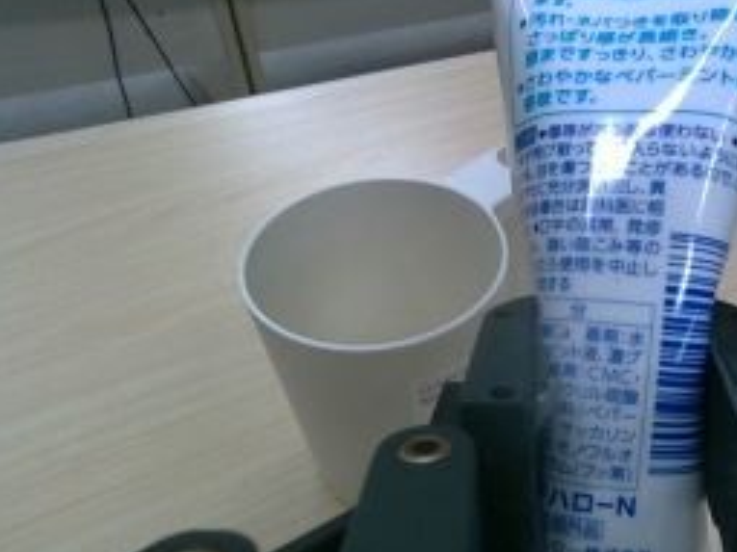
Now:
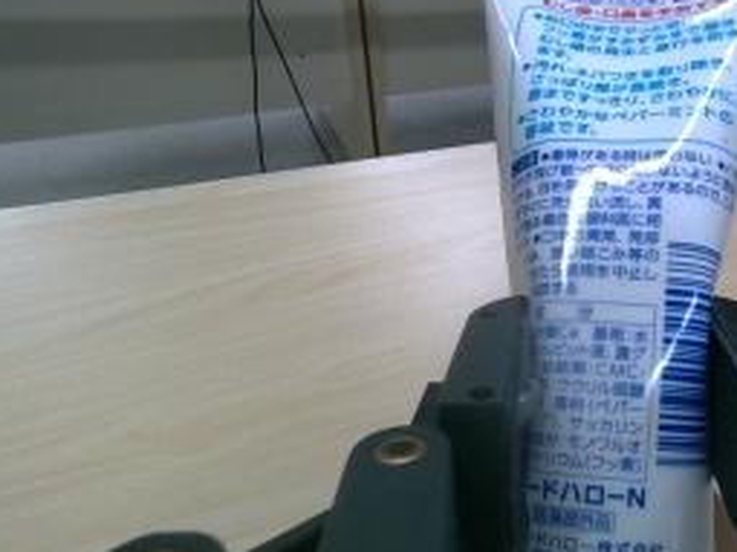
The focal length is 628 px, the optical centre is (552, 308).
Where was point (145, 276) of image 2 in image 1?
[58, 211]
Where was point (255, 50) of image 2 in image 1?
[107, 10]
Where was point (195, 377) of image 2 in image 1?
[124, 284]
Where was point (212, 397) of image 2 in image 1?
[144, 298]
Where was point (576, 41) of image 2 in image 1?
moved
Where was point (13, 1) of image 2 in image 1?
out of view
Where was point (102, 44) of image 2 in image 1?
out of view
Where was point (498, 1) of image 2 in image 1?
out of view
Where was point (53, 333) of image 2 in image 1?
out of view
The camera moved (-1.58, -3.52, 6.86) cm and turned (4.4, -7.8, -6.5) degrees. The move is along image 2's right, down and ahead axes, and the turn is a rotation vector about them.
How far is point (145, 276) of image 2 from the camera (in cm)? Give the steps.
Same point in image 1: (58, 211)
Lens distortion: small
Without the rotation = (58, 211) rotated by (-4.4, 7.8, 6.5) degrees = (198, 221)
Disparity in y = 221 - 276 = -55 px
Pixels from centre = 221 - 308 = -87 px
Depth = (focal length * move down - pixels from centre * move ahead) / disparity = (628 * (-3.52) - (-87) * 6.86) / (-55) = (-2210.56 - (-596.82)) / (-55) = -1613.74 / (-55) = 29.3 cm
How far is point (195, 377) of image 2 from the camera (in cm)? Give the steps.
Same point in image 1: (124, 284)
Lens distortion: small
Without the rotation = (124, 284) rotated by (-4.4, 7.8, 6.5) degrees = (242, 292)
Disparity in y = 292 - 377 = -85 px
Pixels from centre = 292 - 308 = -16 px
Depth = (focal length * move down - pixels from centre * move ahead) / disparity = (628 * (-3.52) - (-16) * 6.86) / (-85) = (-2210.56 - (-109.76)) / (-85) = -2100.8 / (-85) = 24.7 cm
